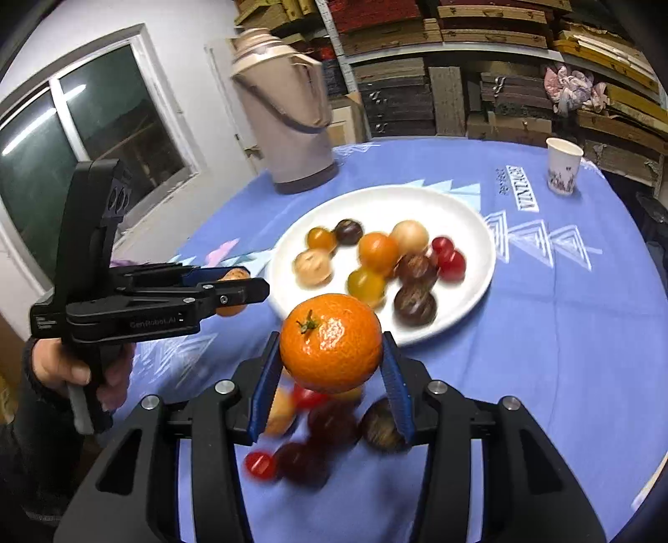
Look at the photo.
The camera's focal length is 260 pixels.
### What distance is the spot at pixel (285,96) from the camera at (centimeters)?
around 39.5 cm

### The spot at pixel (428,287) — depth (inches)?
around 9.3 in

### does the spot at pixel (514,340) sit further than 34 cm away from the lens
no

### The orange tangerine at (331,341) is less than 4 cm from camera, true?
no

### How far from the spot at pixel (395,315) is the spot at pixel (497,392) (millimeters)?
around 113 mm

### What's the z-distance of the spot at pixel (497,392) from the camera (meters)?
around 0.157 m

